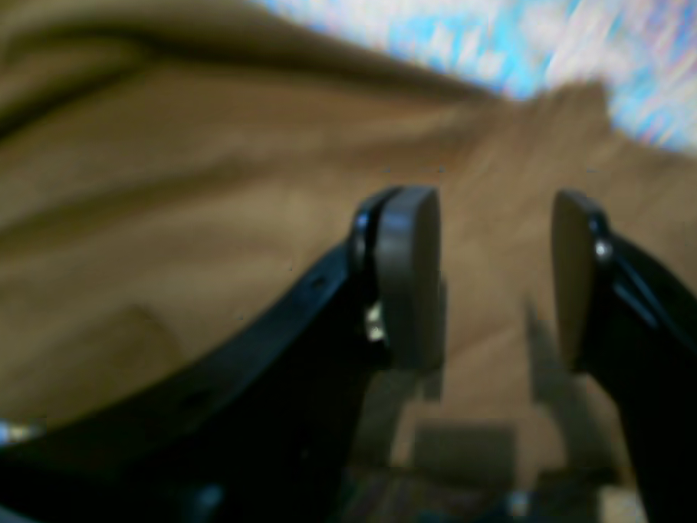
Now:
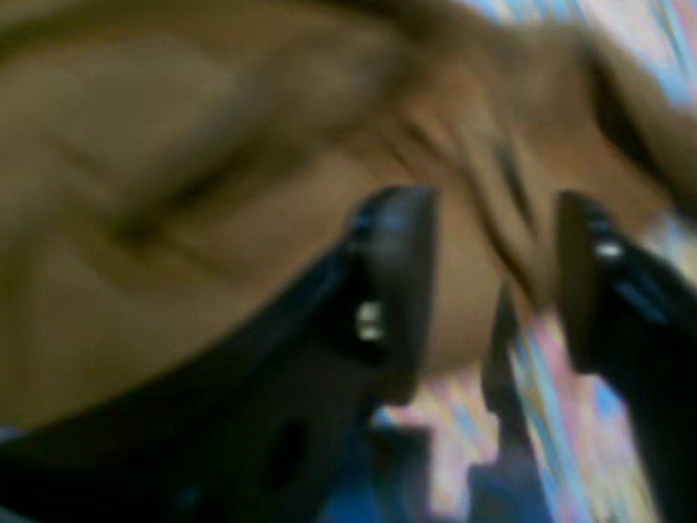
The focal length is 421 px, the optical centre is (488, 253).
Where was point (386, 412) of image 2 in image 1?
hidden
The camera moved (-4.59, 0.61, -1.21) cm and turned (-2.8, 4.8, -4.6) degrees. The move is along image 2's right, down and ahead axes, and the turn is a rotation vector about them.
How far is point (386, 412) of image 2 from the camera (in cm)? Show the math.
In image 1: hidden, so can't triangulate
Estimated depth ≈ 17.7 cm
